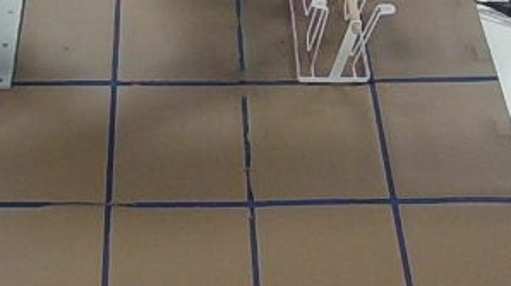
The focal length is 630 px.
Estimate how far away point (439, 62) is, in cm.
119.4
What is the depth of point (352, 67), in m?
1.187
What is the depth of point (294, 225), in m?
1.044
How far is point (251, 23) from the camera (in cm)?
125.3
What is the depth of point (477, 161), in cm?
109.0
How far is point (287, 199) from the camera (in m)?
1.062
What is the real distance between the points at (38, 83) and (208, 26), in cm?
34.6
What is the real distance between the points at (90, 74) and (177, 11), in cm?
22.4
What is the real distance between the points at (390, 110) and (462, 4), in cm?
30.2
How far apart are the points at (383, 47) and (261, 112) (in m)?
0.282
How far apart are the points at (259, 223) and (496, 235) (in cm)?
38.3
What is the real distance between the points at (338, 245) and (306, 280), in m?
0.080
